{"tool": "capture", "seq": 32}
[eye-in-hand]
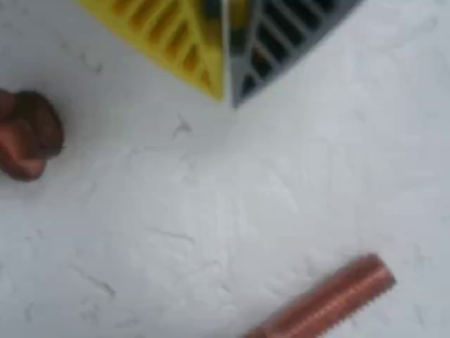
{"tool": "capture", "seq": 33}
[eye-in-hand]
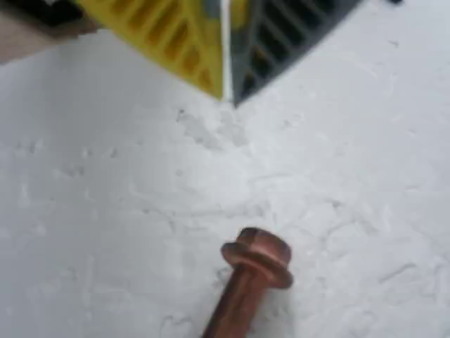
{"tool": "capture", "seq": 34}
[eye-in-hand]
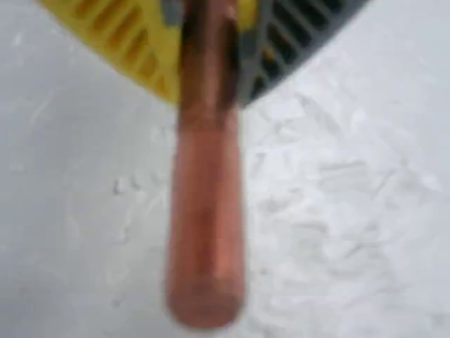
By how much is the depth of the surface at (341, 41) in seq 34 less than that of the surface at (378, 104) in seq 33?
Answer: 4.5 cm
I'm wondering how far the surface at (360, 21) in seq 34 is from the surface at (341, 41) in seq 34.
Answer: 1.1 cm
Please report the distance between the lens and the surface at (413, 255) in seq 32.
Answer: 14.4 cm
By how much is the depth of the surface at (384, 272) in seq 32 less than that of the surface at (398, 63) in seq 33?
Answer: 4.3 cm
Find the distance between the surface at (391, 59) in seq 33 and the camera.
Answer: 18.1 cm
